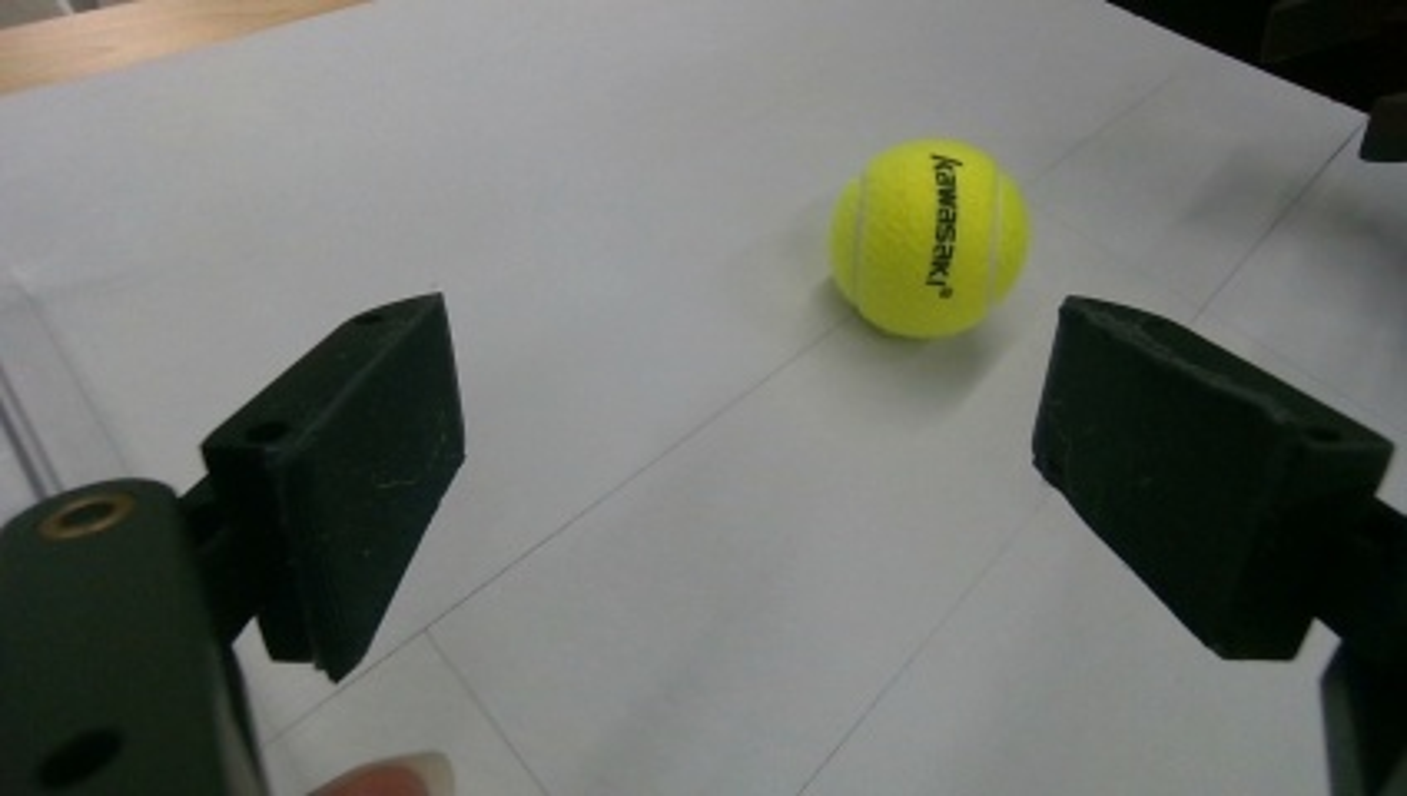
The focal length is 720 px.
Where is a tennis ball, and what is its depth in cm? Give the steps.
Pixel: (927, 237)
Edge pixels: (831, 238), (1027, 238)
Size in pixels = 1027 - 831 = 196 px
Real size ≈ 6.2 cm
Distance from the camera = focal length × real size / size in pixels = 720 × 6.2 / 196 = 22.8 cm
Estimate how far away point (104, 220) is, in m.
0.25
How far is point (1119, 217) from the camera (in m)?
0.33
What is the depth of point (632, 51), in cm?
36.5
